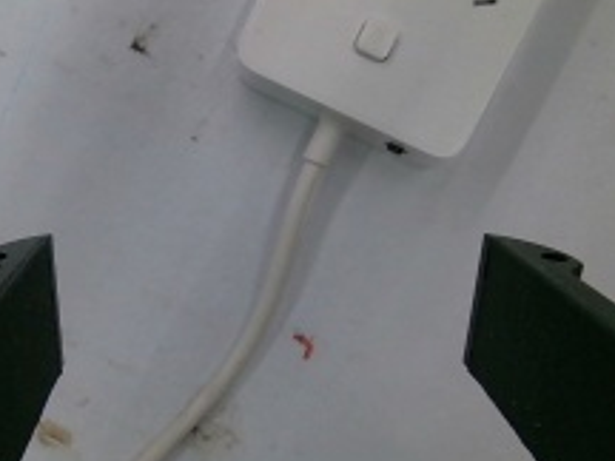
<question>Depth order question: does pixel (596, 388) come after pixel (519, 203) going away from the camera? Return a boolean.</question>
<answer>False</answer>
<question>What's the as-the-crow-flies distance from pixel (596, 388) to pixel (422, 52) in cm?</question>
<answer>Approximately 15.4 centimeters.</answer>
<question>Okay, how far behind pixel (536, 374) does pixel (422, 52) sit in cm?</question>
<answer>11.8 centimeters more distance.</answer>
<question>So how far is pixel (519, 203) from pixel (78, 365) in cm?</question>
<answer>Estimated: 18.4 centimeters.</answer>
